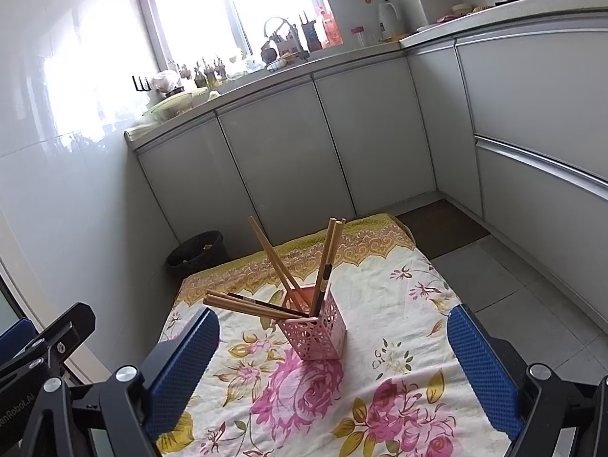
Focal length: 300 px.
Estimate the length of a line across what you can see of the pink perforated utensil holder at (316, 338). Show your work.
Physical span ≈ 9.0 cm
Edge pixels: (293, 348), (342, 318)
Span in the image = √((342 − 293)² + (348 − 318)²) = 57 px
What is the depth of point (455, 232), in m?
1.16
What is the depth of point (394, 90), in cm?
113.2
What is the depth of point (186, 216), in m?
1.20
